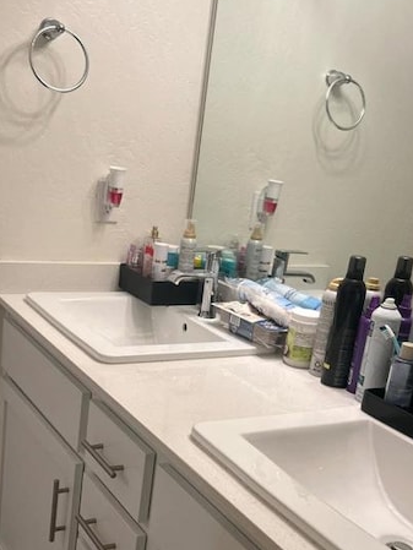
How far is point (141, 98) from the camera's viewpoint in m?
2.05

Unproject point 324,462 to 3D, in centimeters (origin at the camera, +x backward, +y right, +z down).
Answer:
(-128, 20, 32)

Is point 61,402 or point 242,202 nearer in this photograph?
point 61,402

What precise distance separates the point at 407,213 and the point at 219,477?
82 cm

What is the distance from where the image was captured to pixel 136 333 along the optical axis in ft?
6.68

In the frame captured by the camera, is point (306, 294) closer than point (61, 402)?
No

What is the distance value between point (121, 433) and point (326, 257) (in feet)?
2.64

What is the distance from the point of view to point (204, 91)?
214cm

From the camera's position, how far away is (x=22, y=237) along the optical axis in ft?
6.41

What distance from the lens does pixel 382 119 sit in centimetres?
174

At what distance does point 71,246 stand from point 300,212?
61 cm

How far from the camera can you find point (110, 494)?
1364mm

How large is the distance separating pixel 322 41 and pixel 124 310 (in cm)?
85

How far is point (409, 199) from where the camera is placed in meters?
1.63

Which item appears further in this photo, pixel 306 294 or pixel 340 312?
pixel 306 294

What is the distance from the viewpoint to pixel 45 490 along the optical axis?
1.68 meters

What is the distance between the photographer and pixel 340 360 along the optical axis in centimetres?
153

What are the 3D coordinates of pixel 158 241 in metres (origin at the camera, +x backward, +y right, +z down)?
(-2.08, -0.13, -0.09)

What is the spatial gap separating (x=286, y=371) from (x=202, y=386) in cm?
25

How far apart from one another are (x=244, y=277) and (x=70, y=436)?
2.49ft

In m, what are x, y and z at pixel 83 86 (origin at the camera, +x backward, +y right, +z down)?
(-1.96, -0.31, -0.47)
